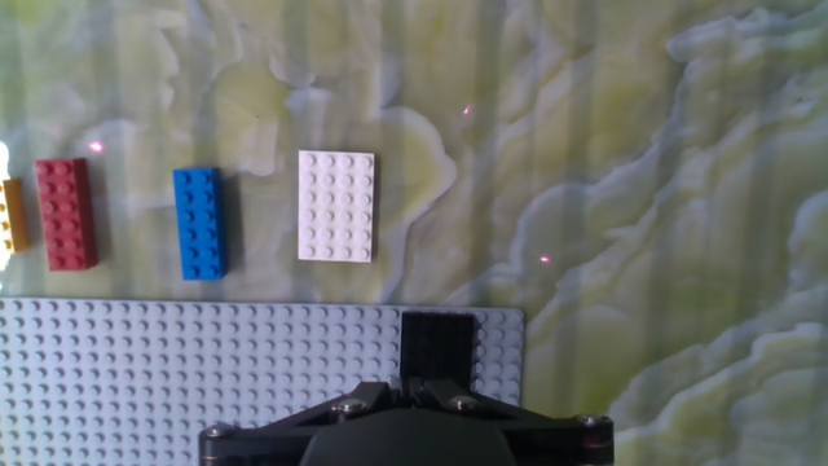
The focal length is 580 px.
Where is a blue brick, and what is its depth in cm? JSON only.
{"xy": [198, 224], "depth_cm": 24.6}
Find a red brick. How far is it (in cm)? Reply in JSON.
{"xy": [64, 212], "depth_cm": 24.6}
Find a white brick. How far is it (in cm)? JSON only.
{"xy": [337, 205], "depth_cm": 25.2}
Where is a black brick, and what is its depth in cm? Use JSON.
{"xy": [436, 347], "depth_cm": 26.1}
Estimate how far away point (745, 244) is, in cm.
26.0
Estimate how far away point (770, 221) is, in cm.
25.8
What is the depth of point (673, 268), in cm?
26.2
